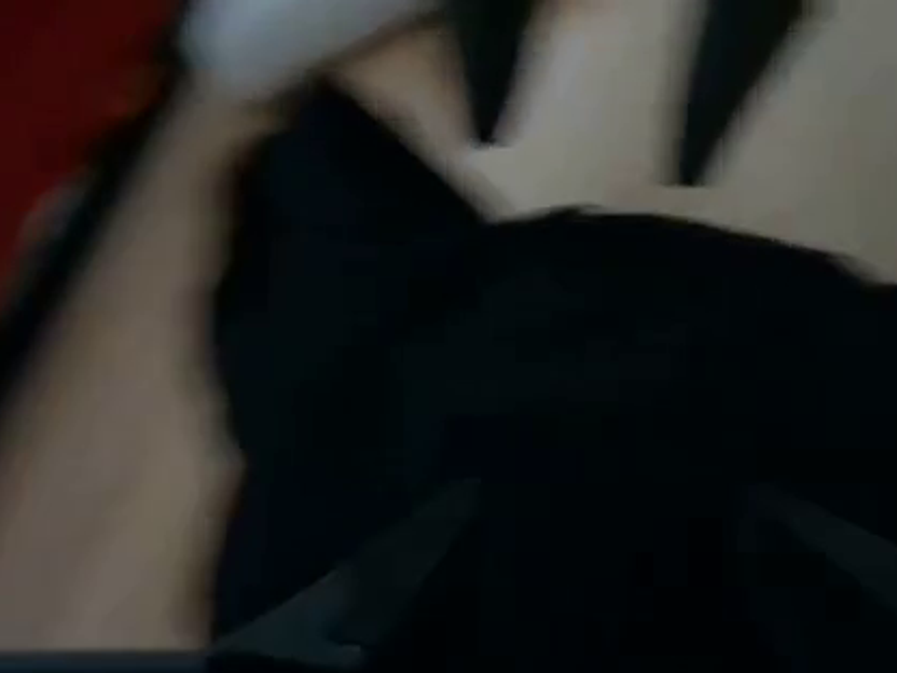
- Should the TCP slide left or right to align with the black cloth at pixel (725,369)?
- Right.
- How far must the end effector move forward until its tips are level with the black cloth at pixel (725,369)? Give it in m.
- 0.055 m.
